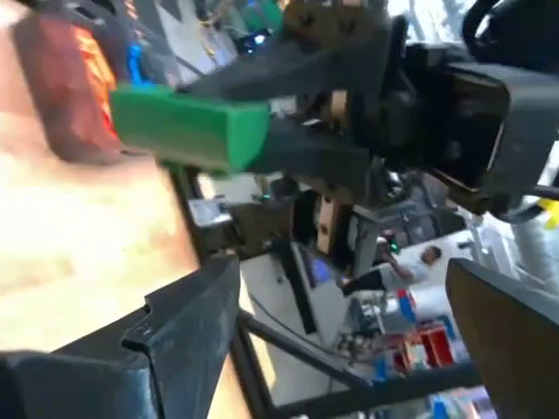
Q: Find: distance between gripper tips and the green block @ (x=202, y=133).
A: 2.2 inches
